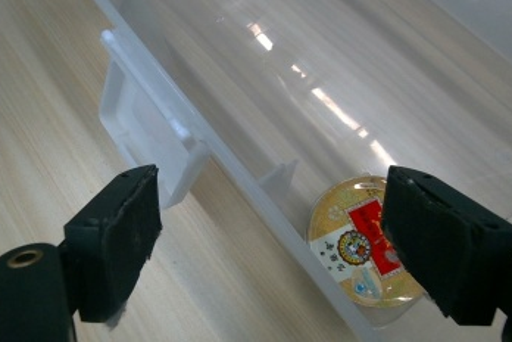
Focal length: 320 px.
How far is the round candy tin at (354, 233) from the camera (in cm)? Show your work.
Actual size ~ 6.5 cm
Endpoints: (338, 185), (379, 306)
Size in the image = sqrt((379 - 338)**2 + (306 - 185)**2) = 128 px
Distance = focal length * actual size / size in the image = 320 * 6.5 / 128 = 16.2 cm
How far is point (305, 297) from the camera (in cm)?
19.1
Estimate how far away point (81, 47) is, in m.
0.253
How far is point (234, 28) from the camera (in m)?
0.250
